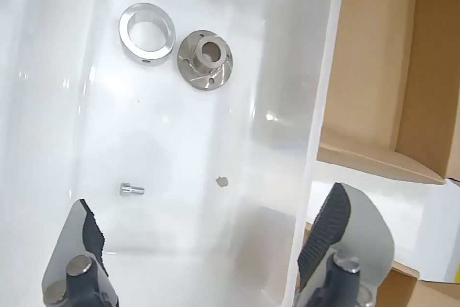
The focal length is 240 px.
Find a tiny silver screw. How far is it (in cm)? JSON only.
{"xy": [131, 190], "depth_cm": 23.0}
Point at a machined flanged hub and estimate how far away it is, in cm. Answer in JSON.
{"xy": [206, 61], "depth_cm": 22.0}
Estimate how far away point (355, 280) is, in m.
0.070
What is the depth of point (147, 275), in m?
0.215
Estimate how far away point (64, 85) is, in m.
0.205
